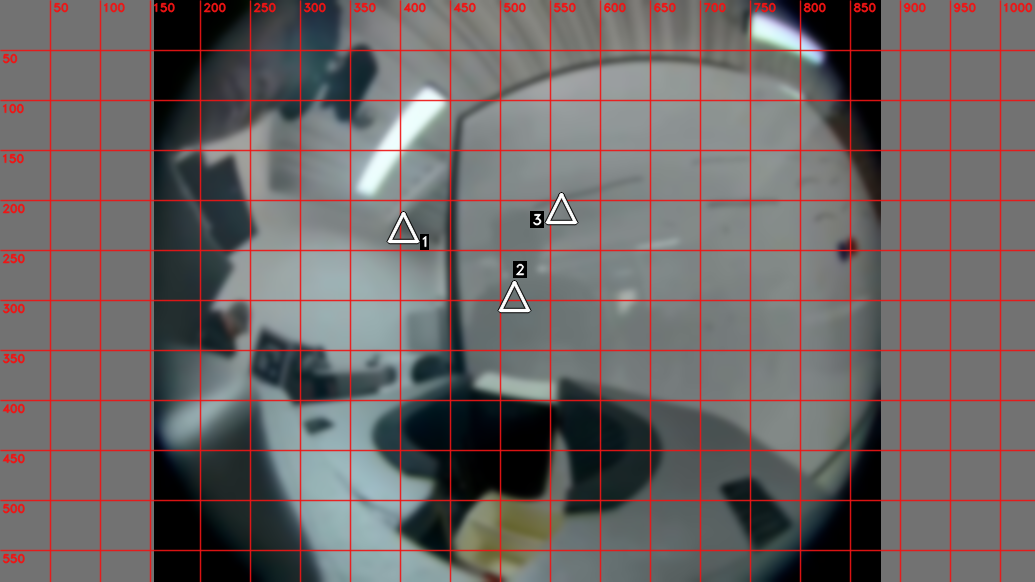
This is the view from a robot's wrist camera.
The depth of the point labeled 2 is 19.5 cm.
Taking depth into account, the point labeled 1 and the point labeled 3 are 311.8 cm apart.
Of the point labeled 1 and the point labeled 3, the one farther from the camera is the point labeled 1.
